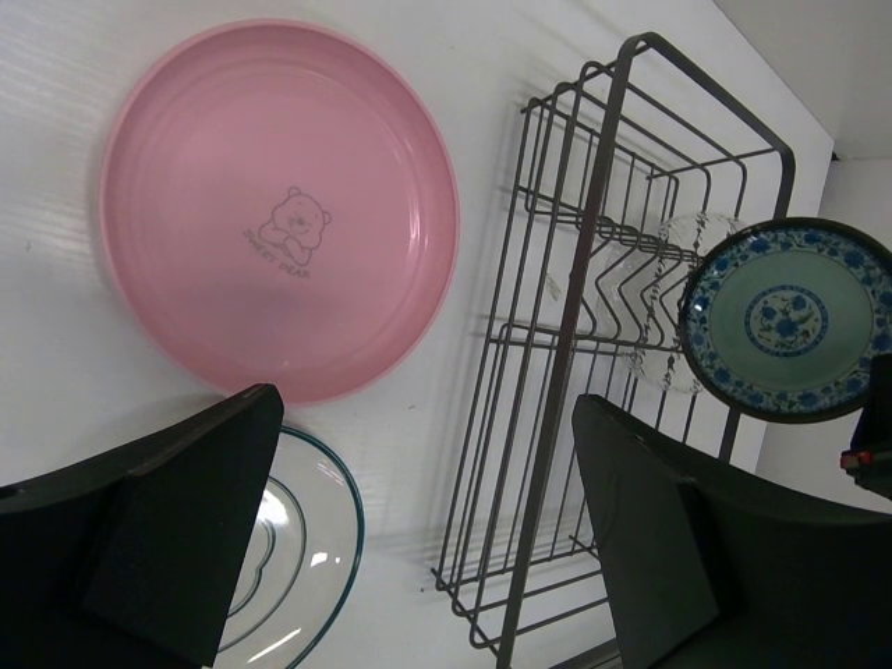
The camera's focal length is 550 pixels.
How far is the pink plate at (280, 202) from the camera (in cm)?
30.0
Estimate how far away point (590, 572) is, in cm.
57.0
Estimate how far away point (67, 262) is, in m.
0.246
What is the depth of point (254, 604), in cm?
33.3
